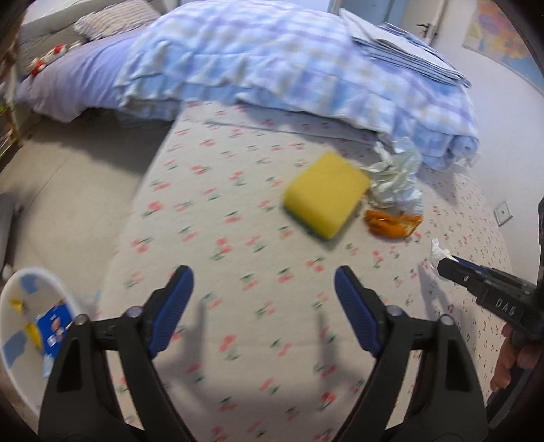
How far should the jaws open to grab the yellow sponge in cm?
approximately 5.7 cm
